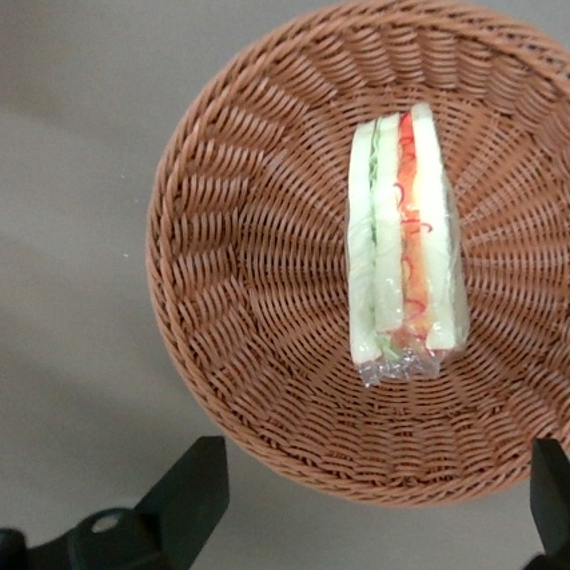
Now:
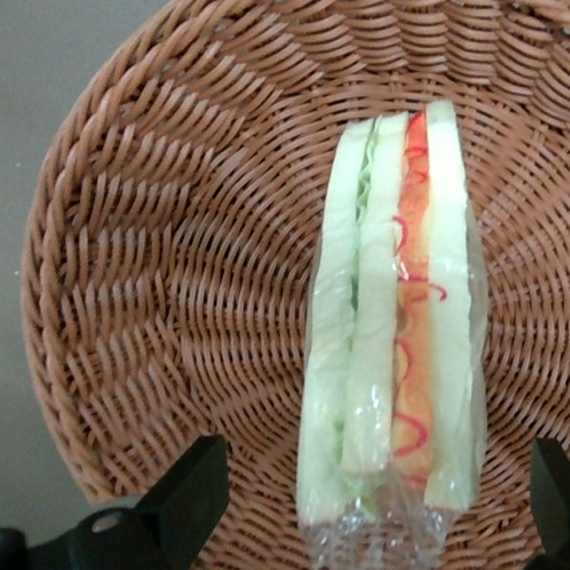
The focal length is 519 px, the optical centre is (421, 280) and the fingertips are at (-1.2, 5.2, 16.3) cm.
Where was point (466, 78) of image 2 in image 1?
[438, 84]
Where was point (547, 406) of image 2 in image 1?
[520, 317]
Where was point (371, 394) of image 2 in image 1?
[389, 286]
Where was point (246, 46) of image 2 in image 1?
[285, 78]
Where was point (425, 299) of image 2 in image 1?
[418, 232]
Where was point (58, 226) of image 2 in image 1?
[170, 212]
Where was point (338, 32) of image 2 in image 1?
[346, 63]
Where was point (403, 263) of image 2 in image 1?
[403, 212]
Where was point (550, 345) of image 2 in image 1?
[516, 271]
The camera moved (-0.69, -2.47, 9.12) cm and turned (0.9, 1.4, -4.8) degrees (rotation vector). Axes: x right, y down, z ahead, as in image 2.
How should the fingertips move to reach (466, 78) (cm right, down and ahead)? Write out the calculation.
Same point in image 1: (438, 84)
Lens distortion: small
With the camera's turn undone = (438, 84) rotated by (-0.9, -1.4, 4.8) degrees = (441, 95)
Shift in x = 441 − 466 = -25 px
Pixels from centre = 441 − 421 = 20 px
Depth = (focal length × move right − pixels from centre × move ahead) / shift = (519 × (-0.69) − 20 × 9.12) / (-25) = (-358.11 − 182.4) / (-25) = -540.51 / (-25) = 21.6 cm
Right of the camera = (x − centre x) × depth / focal length = (466 − 421) × 21.6 / 519 = 1.9 cm
Down from the camera = (y − centre y) × depth / focal length = (78 − 280) × 21.6 / 519 = -8.4 cm
From the fingertips = (right, down, depth) − fingertips = (1.9, -8.4, 21.6) − (-1.2, 5.2, 16.3) = (3.1, -13.6, 5.3) cm
Between the fingers? no
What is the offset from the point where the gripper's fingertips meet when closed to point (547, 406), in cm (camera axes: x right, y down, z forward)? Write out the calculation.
Same point in image 1: (520, 317)
Lens distortion: small
With the camera's turn undone = (520, 317) rotated by (-0.9, -1.4, 4.8) degrees = (503, 333)
Shift in y = 333 − 406 = -73 px
Pixels from centre = 333 − 280 = 53 px
Depth = (focal length × move down − pixels from centre × move ahead) / shift = (519 × (-2.47) − 53 × 9.12) / (-73) = (-1281.93 − 483.36) / (-73) = -1765.29 / (-73) = 24.2 cm
Right of the camera = (x − centre x) × depth / focal length = (547 − 421) × 24.2 / 519 = 5.9 cm
Down from the camera = (y − centre y) × depth / focal length = (406 − 280) × 24.2 / 519 = 5.9 cm
From the fingertips = (right, down, depth) − fingertips = (5.9, 5.9, 24.2) − (-1.2, 5.2, 16.3) = (7.1, 0.7, 7.9) cm
Between the fingers? no
